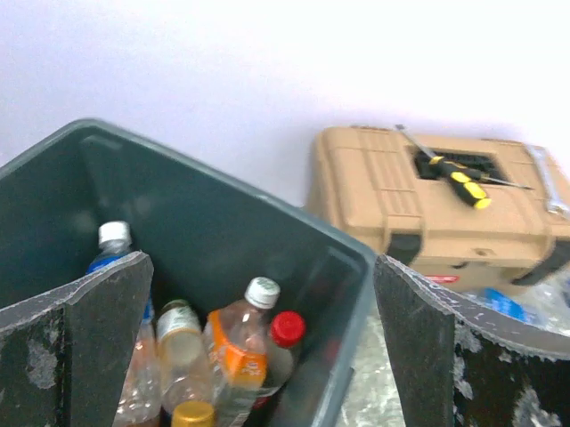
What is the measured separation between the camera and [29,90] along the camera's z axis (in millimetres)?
544

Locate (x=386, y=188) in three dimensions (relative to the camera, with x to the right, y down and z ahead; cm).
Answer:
(14.7, -3.7, 56.4)

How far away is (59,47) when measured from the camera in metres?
0.505

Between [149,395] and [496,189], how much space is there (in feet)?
1.847

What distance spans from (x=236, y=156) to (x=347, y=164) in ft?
0.692

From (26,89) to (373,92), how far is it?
521 mm

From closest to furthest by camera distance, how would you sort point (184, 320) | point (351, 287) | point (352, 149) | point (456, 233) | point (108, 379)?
point (108, 379) < point (351, 287) < point (184, 320) < point (456, 233) < point (352, 149)

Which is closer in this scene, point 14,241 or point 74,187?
point 14,241

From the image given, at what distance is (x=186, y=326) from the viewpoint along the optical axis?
0.448m

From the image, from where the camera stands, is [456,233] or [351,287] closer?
[351,287]

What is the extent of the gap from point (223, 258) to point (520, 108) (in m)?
0.596

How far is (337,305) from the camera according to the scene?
0.343m

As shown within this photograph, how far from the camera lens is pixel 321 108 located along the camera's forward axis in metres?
0.630

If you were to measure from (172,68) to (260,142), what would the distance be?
191 mm

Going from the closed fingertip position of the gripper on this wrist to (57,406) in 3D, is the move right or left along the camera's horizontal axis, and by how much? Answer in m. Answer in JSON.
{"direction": "left", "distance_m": 0.042}

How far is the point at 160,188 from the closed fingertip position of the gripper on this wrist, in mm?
263

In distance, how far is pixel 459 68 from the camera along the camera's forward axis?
0.603 metres

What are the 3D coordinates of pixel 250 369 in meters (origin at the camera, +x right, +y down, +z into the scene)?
(-0.033, 0.152, 0.372)

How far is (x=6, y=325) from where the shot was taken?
0.251ft

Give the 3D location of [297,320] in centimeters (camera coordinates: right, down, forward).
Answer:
(1.3, 10.7, 38.2)

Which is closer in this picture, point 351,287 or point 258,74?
point 351,287

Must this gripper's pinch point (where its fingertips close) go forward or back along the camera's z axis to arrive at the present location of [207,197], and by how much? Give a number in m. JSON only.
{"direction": "forward", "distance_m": 0.215}

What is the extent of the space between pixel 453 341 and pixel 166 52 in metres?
0.550

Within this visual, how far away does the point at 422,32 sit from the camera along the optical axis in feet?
1.809

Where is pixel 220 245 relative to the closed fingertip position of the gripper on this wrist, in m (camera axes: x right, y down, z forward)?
(-0.059, 0.015, 0.253)

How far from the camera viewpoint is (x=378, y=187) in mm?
564

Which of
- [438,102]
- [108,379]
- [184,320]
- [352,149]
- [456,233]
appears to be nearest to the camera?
[108,379]
